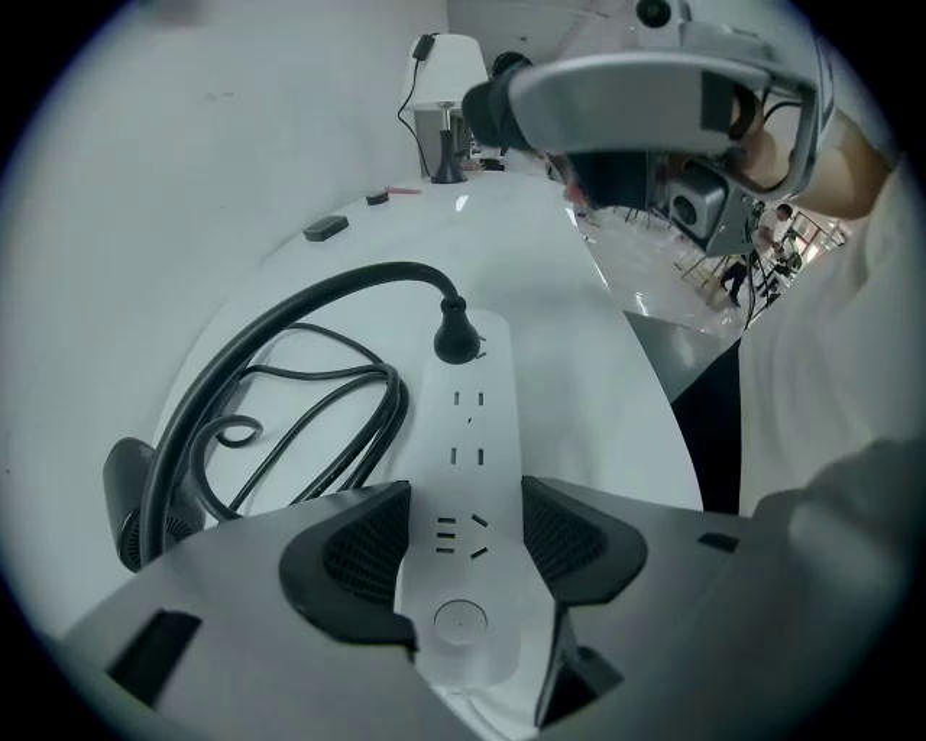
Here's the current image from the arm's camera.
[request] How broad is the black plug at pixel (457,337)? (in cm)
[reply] 2.2
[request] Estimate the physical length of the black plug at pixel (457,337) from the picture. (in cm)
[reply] 3.8
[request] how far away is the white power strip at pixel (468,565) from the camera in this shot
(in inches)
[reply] 3.3
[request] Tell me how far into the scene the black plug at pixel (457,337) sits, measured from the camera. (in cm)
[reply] 13.0
